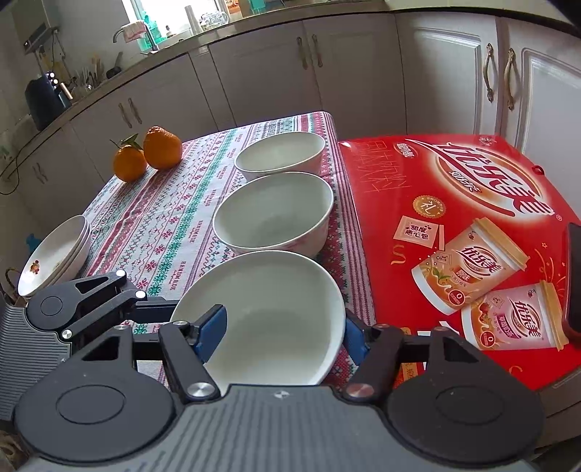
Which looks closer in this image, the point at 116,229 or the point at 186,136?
the point at 116,229

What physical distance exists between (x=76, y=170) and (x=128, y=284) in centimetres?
153.8

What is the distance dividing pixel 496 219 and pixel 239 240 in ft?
0.951

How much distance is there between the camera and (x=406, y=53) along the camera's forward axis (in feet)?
2.505

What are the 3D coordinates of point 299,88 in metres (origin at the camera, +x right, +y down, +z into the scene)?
(0.075, -0.661, 0.972)

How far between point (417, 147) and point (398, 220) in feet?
0.582

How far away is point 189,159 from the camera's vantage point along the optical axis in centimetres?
51.1

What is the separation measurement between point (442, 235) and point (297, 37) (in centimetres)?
98.4

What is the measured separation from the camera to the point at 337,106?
102.2 cm

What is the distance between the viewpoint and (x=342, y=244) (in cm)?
25.2

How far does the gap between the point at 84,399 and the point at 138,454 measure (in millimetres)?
21

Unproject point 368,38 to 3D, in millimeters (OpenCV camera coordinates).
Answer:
(342, -833, 786)

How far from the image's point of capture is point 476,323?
0.177m

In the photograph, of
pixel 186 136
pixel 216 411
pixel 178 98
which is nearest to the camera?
pixel 216 411

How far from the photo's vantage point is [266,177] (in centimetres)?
27.2

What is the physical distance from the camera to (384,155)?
1.202ft

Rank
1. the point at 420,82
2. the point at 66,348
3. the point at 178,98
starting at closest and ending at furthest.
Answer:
the point at 66,348, the point at 420,82, the point at 178,98

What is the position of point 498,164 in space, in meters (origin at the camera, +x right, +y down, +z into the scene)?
(0.326, -0.128, 0.295)

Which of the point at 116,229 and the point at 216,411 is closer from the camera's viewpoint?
the point at 216,411

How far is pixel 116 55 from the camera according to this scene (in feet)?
3.652

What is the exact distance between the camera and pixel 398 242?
0.838 ft

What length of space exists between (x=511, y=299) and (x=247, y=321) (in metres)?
0.231
